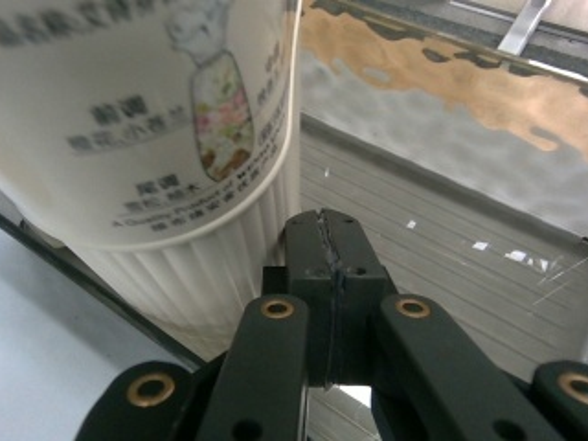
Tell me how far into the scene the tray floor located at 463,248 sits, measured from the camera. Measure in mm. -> 194 mm
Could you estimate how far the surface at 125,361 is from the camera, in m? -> 0.169 m
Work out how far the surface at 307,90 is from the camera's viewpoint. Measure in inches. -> 8.9 in
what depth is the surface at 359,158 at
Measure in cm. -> 22.2 cm
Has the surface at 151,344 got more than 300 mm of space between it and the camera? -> No
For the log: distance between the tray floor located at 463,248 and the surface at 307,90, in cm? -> 11.8 cm
